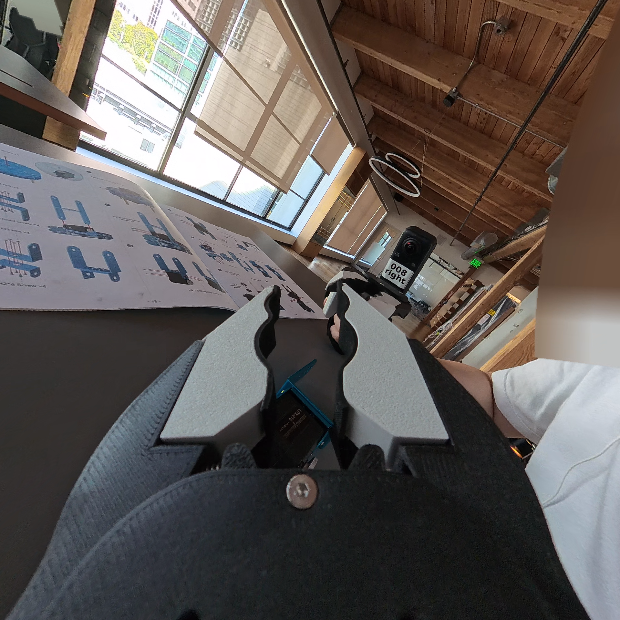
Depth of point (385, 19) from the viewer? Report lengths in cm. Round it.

It's about 321 cm away.

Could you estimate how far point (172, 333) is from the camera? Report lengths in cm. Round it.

About 21 cm.

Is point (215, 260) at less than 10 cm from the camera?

No.

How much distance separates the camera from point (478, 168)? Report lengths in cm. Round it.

It's roughly 483 cm from the lens.

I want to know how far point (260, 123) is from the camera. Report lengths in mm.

It's roughly 3886 mm from the lens.

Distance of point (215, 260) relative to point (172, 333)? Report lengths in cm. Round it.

That's roughly 19 cm.

